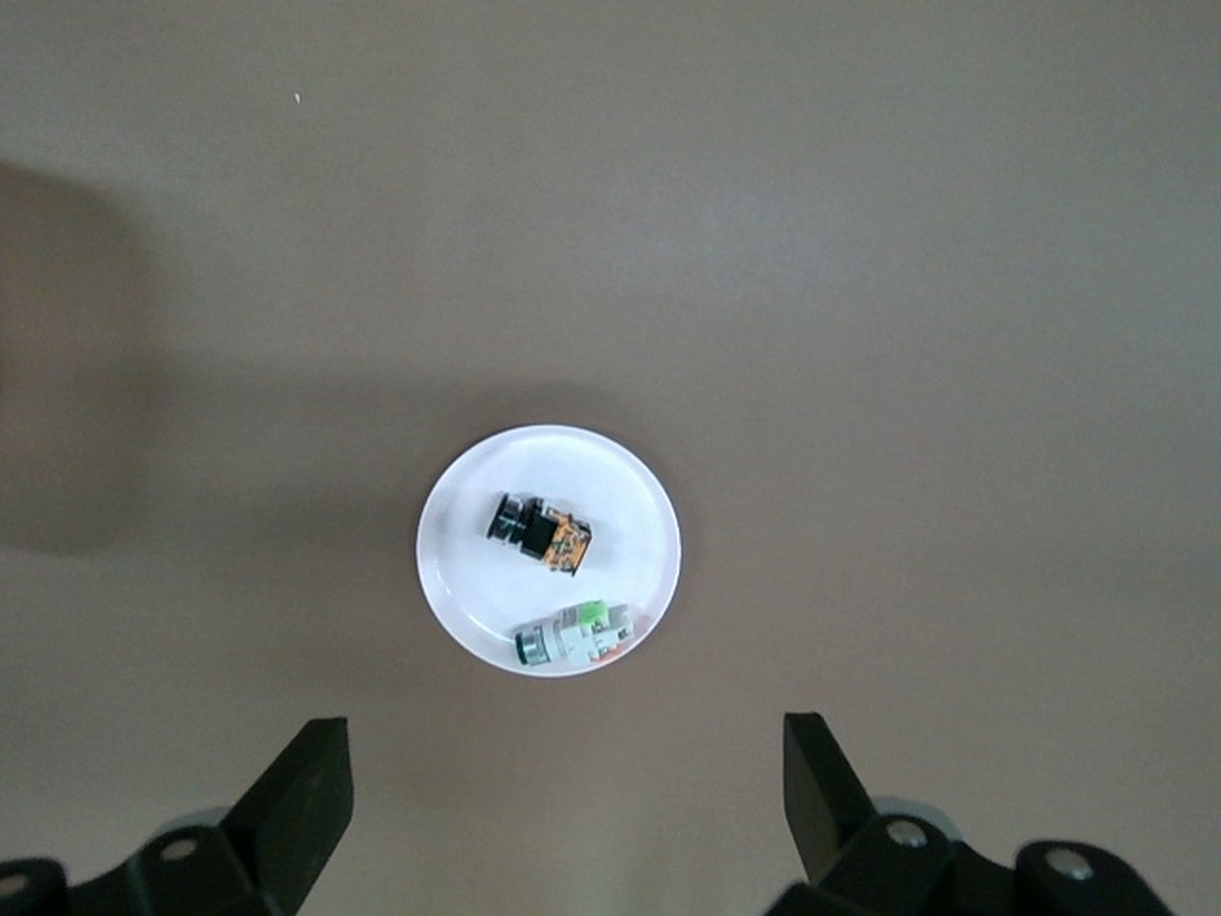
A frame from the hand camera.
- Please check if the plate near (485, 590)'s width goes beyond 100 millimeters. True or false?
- true
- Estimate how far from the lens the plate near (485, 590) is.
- 536 millimeters
